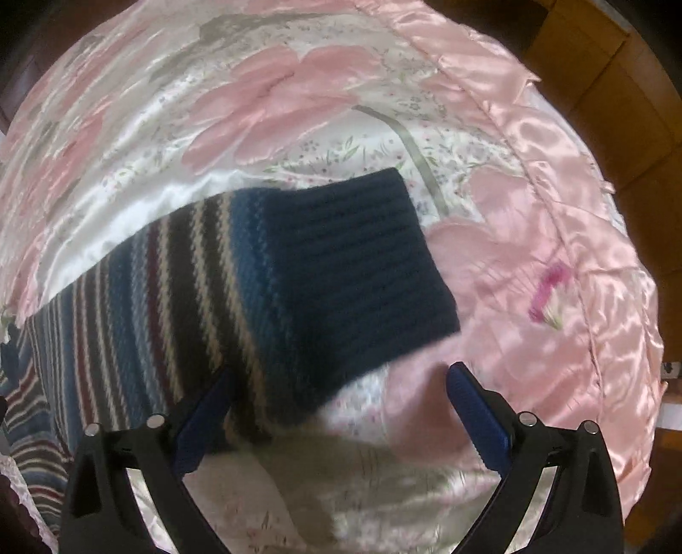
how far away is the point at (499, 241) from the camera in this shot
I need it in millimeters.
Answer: Roughly 130 mm from the viewpoint.
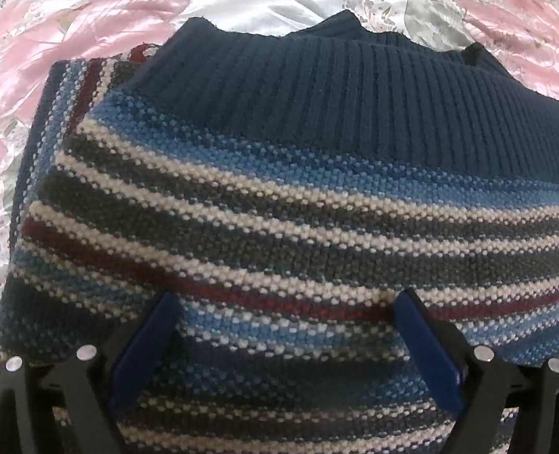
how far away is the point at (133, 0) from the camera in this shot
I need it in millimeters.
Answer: Roughly 150 mm from the viewpoint.
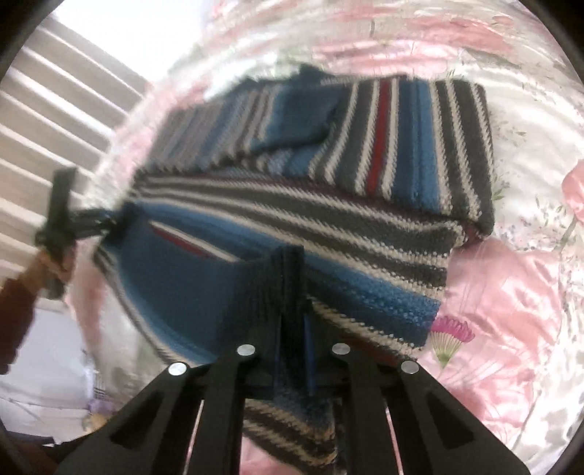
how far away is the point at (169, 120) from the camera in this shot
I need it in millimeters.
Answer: Roughly 393 mm from the viewpoint.
